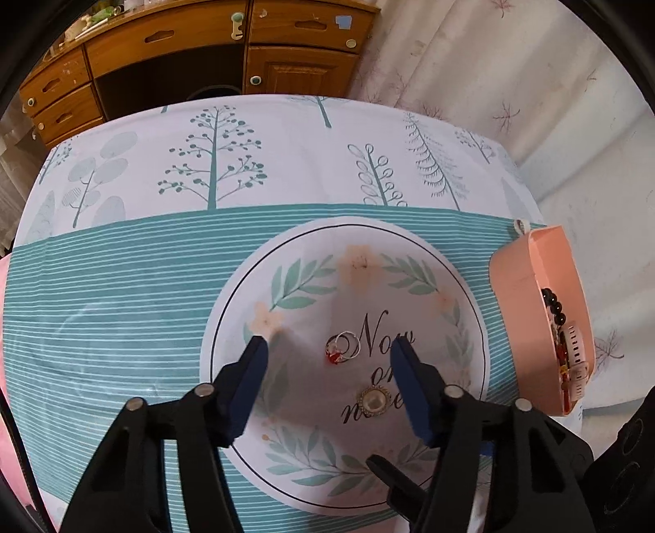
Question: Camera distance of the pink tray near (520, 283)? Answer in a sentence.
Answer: The pink tray near (520, 283) sits 15.9 cm from the camera.

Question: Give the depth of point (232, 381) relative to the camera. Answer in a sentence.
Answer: Along the camera's viewing axis, point (232, 381) is 7.9 cm out.

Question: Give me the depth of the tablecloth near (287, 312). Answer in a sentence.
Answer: The camera sees the tablecloth near (287, 312) at a depth of 14.4 cm.

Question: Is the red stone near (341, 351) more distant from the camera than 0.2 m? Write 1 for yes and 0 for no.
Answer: 0

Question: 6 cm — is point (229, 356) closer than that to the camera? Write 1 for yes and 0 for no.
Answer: 0

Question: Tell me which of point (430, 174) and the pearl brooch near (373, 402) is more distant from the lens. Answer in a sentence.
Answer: Of point (430, 174) and the pearl brooch near (373, 402), the camera is farther from point (430, 174).

